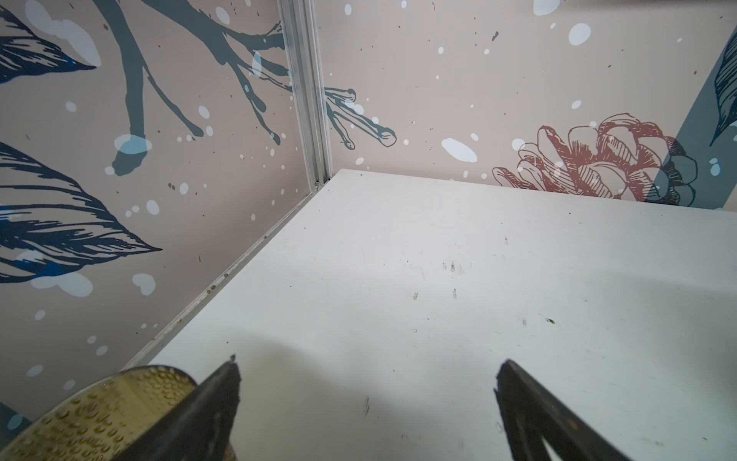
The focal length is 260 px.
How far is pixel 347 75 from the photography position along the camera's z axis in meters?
0.458

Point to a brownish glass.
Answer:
[100,415]

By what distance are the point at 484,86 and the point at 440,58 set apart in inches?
3.16

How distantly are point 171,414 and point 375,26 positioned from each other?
48.4 centimetres

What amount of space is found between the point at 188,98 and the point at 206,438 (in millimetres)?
326

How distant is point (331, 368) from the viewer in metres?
0.210

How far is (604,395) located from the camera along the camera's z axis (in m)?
0.186

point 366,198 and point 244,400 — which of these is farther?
point 366,198

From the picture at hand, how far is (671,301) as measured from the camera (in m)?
0.246

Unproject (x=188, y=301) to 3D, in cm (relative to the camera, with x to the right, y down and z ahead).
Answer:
(-22.5, 9.0, 32.6)

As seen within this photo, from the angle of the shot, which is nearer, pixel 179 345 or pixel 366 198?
pixel 179 345

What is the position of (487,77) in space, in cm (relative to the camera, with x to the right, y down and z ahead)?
(18.3, -20.9, 39.5)

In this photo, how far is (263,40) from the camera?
14.94 inches

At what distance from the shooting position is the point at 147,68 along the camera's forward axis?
0.251 metres

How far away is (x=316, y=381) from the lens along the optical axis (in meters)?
0.202

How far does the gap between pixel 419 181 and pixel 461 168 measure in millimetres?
78

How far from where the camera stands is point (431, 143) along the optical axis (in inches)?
18.33

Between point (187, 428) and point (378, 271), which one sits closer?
point (187, 428)
